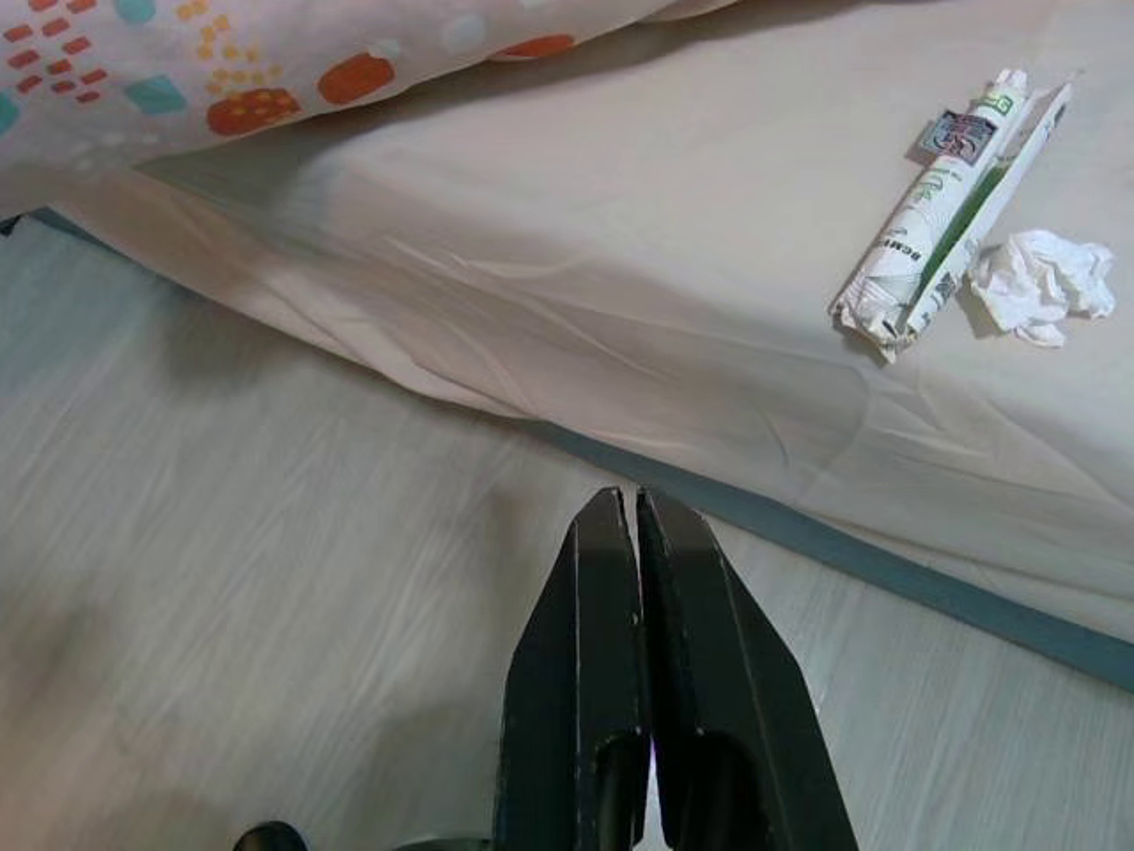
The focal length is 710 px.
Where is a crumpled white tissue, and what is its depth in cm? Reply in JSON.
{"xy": [1040, 281], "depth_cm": 26.4}
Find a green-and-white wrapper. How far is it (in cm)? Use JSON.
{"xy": [950, 202], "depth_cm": 27.8}
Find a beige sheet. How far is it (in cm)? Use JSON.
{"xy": [585, 197], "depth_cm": 30.9}
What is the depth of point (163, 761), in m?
0.66
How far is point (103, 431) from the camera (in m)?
0.78
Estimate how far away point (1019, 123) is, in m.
0.29
